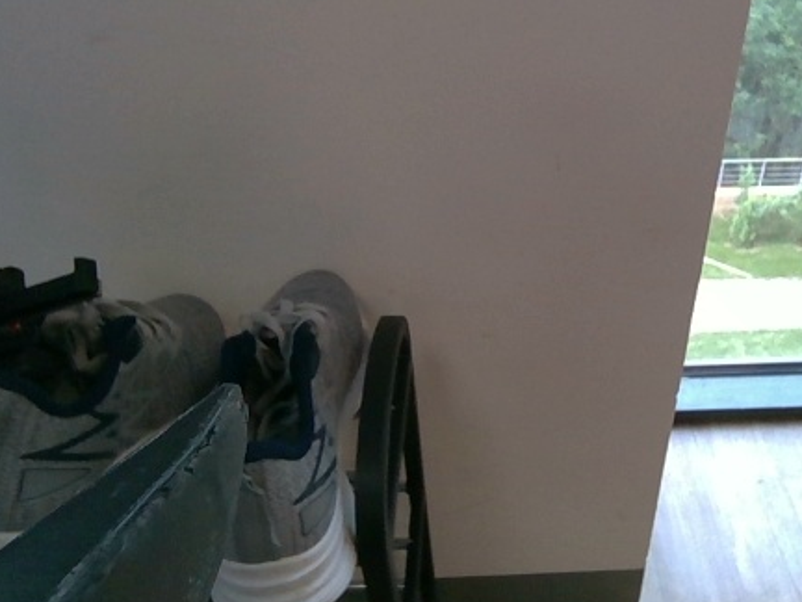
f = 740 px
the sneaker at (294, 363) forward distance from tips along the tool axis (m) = 0.26
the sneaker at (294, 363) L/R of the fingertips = left
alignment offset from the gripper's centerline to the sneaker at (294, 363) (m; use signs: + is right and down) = [-0.13, 0.20]
